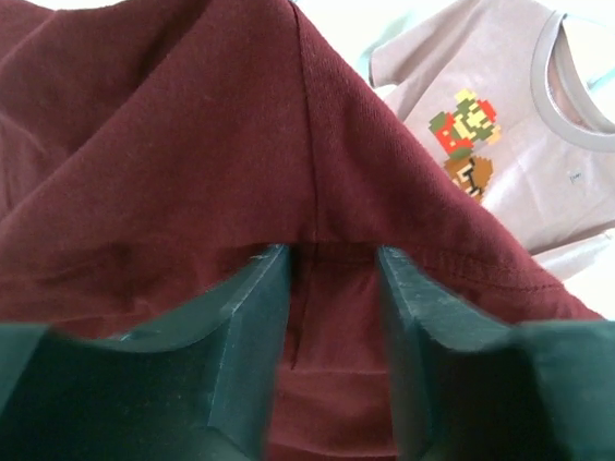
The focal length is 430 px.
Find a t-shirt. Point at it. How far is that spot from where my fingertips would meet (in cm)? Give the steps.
Where the fingertips would meet: at (330, 252), depth ≈ 14.9 cm
T-shirt: at (491, 95), depth ≈ 62.8 cm
Ahead = object depth - fingertip depth = 62.8 - 14.9 = 47.9 cm
Right of the fingertips ≈ 21.8 cm
Down from the fingertips ≈ -17.9 cm
Distance = √(ahead² + right² + down²) = √(47.9² + 21.8² + (-17.9)²) = 55.6 cm
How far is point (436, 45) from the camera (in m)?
0.683
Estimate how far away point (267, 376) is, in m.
0.110
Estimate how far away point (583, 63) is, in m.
0.570
